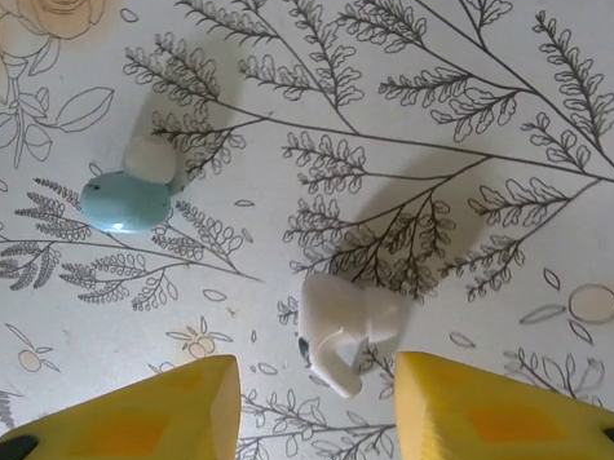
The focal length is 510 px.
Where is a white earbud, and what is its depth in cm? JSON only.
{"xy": [347, 332], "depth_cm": 11.3}
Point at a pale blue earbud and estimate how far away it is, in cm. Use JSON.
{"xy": [126, 197], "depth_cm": 11.4}
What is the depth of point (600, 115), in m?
0.092
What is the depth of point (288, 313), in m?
0.124
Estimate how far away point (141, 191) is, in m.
0.115
